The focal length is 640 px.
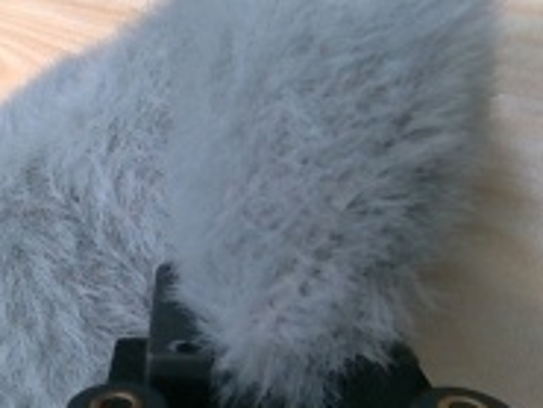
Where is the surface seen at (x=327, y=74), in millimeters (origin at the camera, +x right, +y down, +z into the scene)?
(7, -16, 84)

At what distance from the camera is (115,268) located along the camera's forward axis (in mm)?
91

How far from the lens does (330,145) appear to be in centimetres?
8.1

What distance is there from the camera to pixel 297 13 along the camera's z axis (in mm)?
87

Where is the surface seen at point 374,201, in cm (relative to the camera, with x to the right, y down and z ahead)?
(1.2, 0.0, 8.1)

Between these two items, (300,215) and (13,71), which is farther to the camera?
(13,71)

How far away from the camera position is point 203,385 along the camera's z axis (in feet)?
0.236

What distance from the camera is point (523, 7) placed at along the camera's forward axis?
0.473 ft

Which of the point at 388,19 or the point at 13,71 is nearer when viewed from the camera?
the point at 388,19

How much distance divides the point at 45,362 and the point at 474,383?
0.245 feet

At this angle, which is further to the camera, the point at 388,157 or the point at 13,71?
the point at 13,71

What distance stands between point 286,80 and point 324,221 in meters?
0.019

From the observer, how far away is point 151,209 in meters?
0.090

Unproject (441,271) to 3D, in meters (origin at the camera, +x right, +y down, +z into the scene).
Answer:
(0.032, 0.013, 0.128)

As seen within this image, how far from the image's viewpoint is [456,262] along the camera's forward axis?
0.128 m

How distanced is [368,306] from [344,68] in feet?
0.098

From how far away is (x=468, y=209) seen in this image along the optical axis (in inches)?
5.16

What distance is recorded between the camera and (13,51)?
9.36 inches

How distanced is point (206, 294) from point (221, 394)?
13mm

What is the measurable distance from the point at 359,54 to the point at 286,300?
3.3cm
